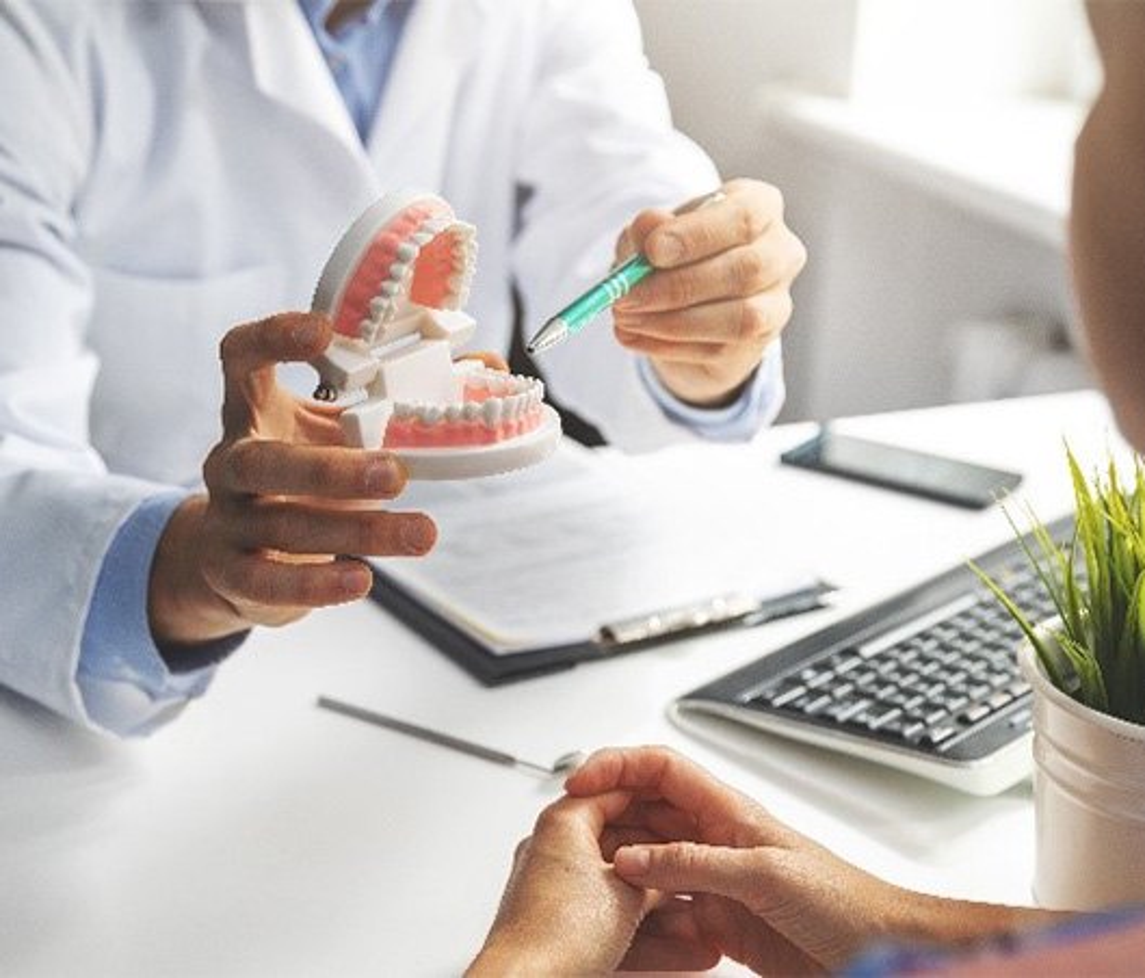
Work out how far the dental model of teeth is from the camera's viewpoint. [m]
1.2
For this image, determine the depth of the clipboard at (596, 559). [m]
1.5
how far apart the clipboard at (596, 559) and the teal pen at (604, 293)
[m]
0.2
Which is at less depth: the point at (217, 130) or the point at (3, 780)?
point at (3, 780)
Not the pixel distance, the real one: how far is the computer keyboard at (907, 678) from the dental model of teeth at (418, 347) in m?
0.3
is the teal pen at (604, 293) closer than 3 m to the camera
Yes
